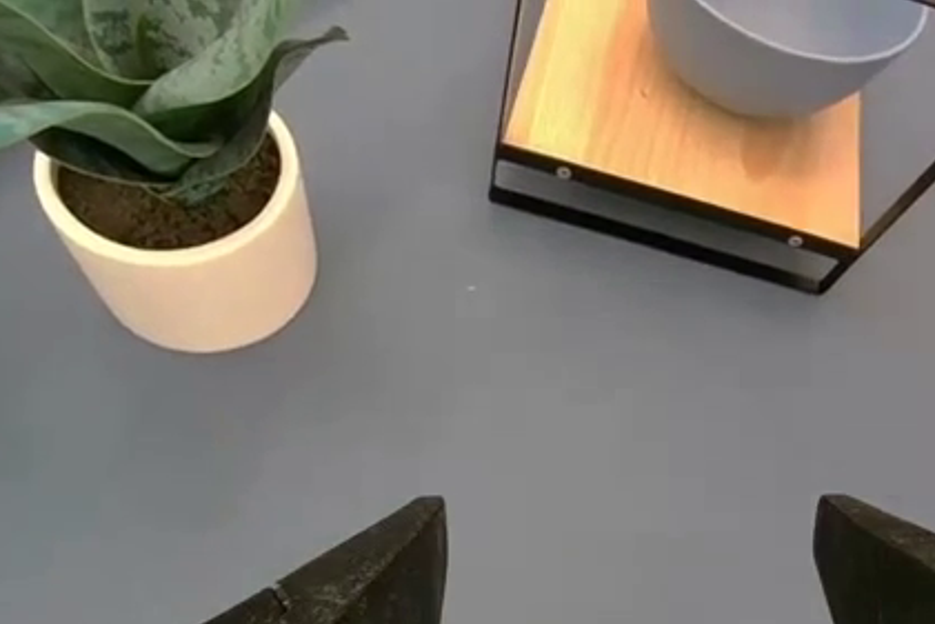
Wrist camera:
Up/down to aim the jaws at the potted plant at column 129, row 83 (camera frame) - up
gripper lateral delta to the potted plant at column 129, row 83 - 133 mm to the left
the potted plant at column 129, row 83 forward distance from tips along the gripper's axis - 121 mm
